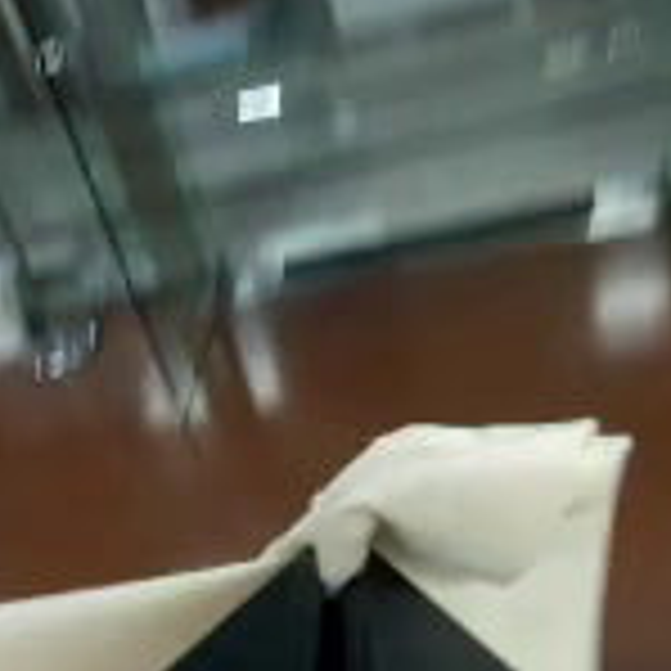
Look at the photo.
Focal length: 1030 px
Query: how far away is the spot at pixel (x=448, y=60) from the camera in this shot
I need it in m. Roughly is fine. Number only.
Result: 1.2
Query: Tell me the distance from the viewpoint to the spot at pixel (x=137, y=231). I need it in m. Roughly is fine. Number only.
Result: 1.3
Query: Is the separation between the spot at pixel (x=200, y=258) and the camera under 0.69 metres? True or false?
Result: false
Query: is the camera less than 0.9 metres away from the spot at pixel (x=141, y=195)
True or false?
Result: false
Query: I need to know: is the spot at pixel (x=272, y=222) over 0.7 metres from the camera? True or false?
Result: true
